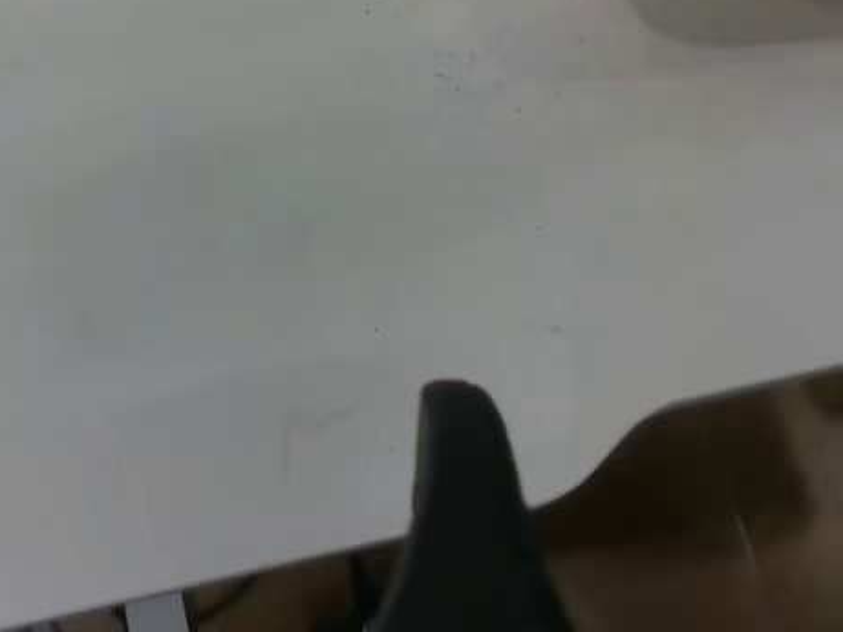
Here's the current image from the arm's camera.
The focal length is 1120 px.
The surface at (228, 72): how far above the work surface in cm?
0.0
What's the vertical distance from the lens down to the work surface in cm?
42.0
